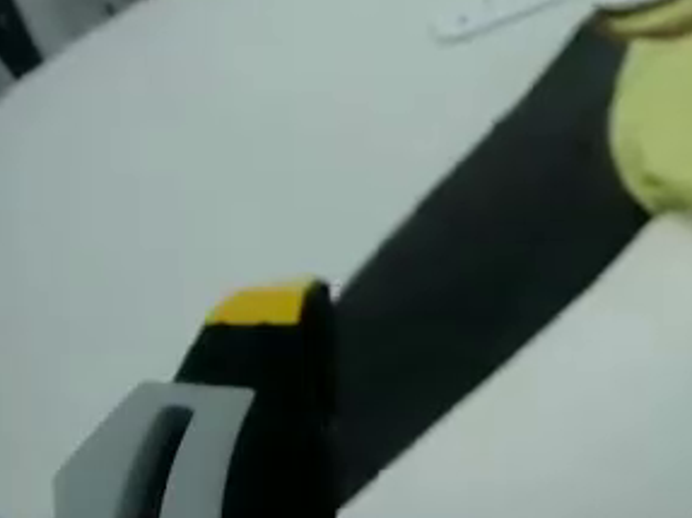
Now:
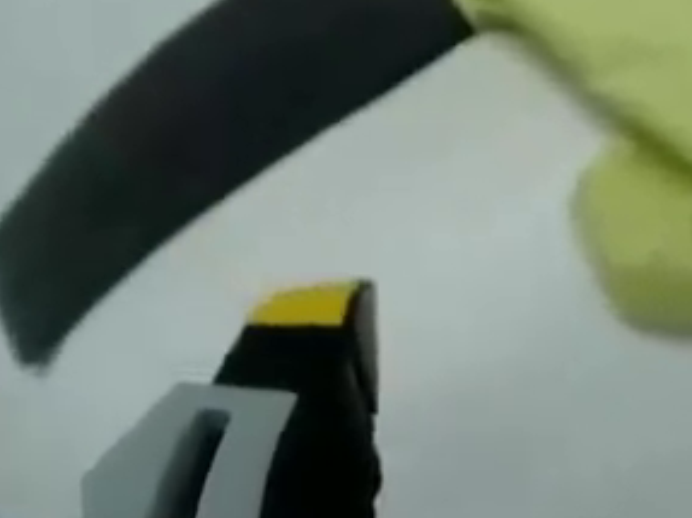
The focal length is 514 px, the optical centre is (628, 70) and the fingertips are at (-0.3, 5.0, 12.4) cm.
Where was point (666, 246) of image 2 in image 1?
out of view
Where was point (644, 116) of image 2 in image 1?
out of view
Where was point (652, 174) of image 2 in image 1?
out of view
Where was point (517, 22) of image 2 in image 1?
[682, 200]
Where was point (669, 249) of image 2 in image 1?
out of view
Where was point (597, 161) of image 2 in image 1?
out of view
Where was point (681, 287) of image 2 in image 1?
out of view
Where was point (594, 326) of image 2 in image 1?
out of view
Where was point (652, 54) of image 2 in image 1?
out of view
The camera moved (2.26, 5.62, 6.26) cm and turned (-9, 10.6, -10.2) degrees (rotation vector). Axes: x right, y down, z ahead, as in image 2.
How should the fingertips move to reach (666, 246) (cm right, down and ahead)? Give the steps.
Match in image 1: out of view, so can't triangulate
Depth by eye ≈ 18.0 cm
Right of the camera ≈ 1.4 cm
Down from the camera ≈ 6.5 cm
Offset = (right, down, depth) - fingertips = (1.4, 6.5, 18.0) - (-0.3, 5.0, 12.4) = (1.7, 1.5, 5.6) cm
Would the fingertips close on that exact spot? no
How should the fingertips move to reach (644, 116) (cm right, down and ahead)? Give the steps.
Match in image 1: out of view, so can't triangulate
Depth by eye ≈ 22.3 cm
Right of the camera = (x - centre x) × depth / focal length = (644 - 628) × 22.3 / 514 = 0.7 cm
Down from the camera = (y - centre y) × depth / focal length = (116 - 70) × 22.3 / 514 = 2.0 cm
Offset = (right, down, depth) - fingertips = (0.7, 2.0, 22.3) - (-0.3, 5.0, 12.4) = (1.0, -3.0, 9.9) cm
Would the fingertips close on that exact spot? no
